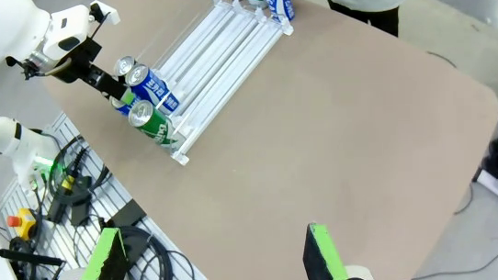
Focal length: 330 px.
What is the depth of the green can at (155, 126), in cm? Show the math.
Physical size ≈ 4.5 cm
Endpoints: (148, 135), (165, 116)
Apparent size = √((165 − 148)² + (135 − 116)²) = 25 px
Distance = focal length × physical size / apparent size = 330 × 4.5 / 25 = 59.4 cm
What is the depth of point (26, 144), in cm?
92.4
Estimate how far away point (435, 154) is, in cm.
49.2
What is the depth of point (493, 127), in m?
0.46
